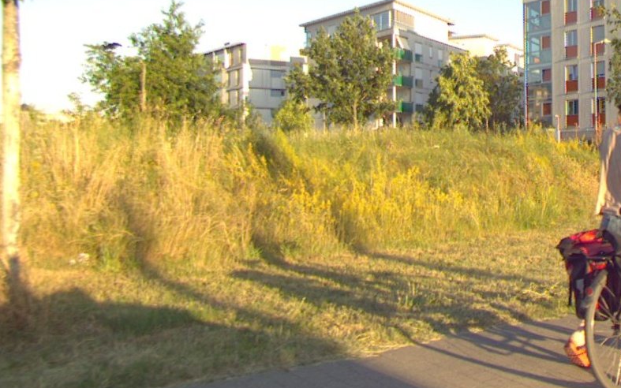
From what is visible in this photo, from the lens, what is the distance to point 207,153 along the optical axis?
12319 millimetres

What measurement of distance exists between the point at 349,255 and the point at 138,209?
255 centimetres

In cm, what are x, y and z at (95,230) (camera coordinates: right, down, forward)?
(-224, 36, 910)

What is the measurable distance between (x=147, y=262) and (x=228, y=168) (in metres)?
3.59

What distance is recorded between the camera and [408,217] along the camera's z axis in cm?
1133

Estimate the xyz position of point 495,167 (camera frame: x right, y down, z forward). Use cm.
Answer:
(350, -46, 1450)

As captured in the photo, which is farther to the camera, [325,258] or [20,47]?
[325,258]

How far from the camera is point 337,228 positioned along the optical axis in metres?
10.8

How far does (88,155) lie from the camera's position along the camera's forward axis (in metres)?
10.9

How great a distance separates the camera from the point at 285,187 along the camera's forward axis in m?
12.3

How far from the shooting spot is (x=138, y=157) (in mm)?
10527

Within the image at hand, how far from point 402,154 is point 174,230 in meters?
6.32

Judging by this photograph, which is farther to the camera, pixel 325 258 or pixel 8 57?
pixel 325 258

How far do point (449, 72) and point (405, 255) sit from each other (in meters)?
31.8

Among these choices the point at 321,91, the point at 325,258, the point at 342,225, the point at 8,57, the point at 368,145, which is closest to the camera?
the point at 8,57

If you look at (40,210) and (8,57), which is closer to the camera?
(8,57)

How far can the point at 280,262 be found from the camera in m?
9.37

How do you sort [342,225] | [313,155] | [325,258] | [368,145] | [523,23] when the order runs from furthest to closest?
1. [523,23]
2. [368,145]
3. [313,155]
4. [342,225]
5. [325,258]

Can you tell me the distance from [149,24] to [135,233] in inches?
1106

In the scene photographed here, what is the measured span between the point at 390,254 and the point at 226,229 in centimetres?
200

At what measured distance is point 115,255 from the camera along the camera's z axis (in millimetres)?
8911

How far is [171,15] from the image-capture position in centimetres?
3589

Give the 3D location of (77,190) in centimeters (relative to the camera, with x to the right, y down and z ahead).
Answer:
(-271, -6, 1015)
